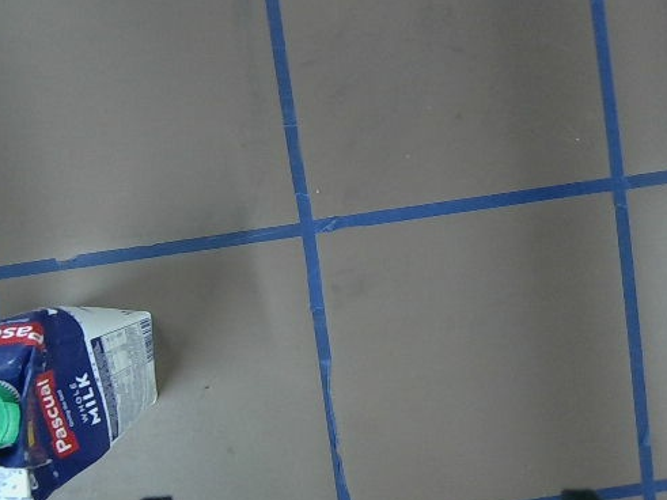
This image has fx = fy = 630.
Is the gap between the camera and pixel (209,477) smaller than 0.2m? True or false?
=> false
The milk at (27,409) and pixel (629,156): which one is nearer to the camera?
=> The milk at (27,409) is the nearer one.
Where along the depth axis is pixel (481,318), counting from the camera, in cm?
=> Around 48.5cm.
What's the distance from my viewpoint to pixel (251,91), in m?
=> Looks like 0.472m.
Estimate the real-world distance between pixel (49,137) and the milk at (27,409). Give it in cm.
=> It comes to 24.7cm.
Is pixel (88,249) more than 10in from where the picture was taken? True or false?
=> true
